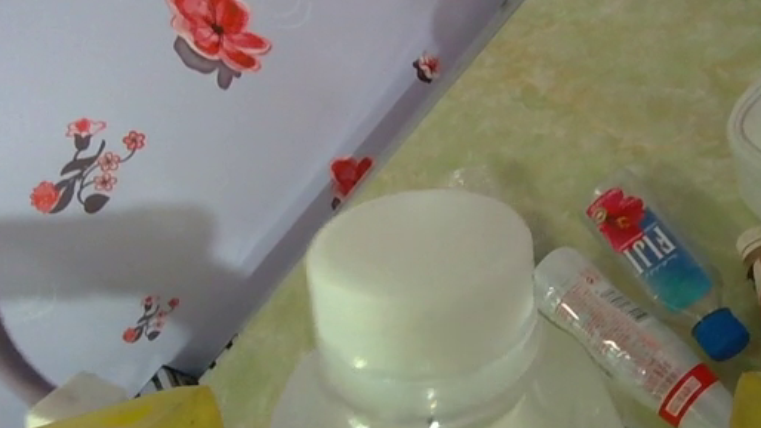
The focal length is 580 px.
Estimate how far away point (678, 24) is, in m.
0.588
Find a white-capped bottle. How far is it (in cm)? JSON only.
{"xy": [640, 351], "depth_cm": 38.4}
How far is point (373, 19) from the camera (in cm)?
69.9
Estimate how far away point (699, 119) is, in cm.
51.7
